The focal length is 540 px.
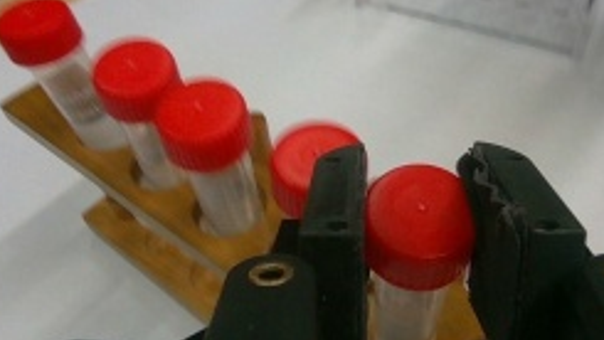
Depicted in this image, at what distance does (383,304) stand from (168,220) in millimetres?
88

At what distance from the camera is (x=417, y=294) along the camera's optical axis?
0.089m

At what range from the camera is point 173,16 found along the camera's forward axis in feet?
1.296

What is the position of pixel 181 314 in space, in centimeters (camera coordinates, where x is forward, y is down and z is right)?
(24.1, 6.3, -5.2)

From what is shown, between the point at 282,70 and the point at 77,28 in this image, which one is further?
the point at 282,70

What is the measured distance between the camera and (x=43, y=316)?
0.251 m

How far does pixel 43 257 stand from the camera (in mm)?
271

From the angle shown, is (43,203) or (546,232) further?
(43,203)

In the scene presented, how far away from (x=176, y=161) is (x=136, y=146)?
0.033 m

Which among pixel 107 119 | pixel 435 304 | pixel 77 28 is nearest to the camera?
pixel 435 304

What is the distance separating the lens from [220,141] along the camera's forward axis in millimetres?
122

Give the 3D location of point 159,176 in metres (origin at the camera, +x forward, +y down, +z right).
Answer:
(0.168, 0.002, -0.042)

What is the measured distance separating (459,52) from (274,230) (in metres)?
0.226

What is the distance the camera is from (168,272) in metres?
0.238

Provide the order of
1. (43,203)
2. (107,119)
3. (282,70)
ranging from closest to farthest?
(107,119), (43,203), (282,70)

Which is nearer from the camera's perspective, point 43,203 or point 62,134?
point 62,134

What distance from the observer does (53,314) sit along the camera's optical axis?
0.822ft

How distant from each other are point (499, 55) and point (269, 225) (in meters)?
0.233

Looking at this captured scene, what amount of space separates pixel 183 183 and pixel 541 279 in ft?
0.416

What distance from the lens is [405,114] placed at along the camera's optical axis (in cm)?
30.3

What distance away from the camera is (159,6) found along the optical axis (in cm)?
40.5

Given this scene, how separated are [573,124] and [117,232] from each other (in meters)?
0.242

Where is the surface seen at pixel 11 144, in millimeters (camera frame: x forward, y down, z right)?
(326, -15, -164)
